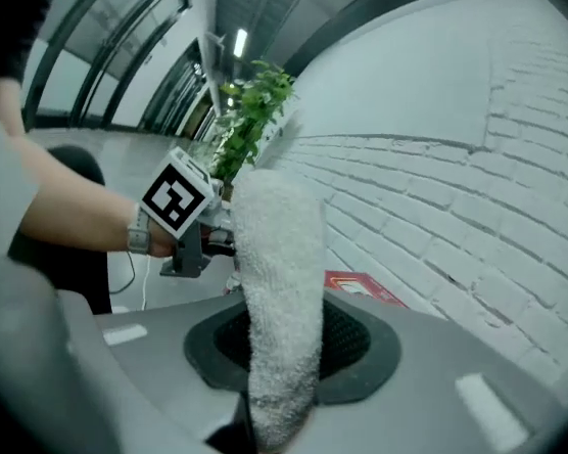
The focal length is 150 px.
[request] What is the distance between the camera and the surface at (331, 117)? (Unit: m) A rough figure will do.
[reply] about 0.75 m
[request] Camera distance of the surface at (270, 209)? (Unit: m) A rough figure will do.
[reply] about 0.07 m
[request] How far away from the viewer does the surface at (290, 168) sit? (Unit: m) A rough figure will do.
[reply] about 0.97 m
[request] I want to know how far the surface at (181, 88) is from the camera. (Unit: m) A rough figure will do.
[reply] about 3.27 m
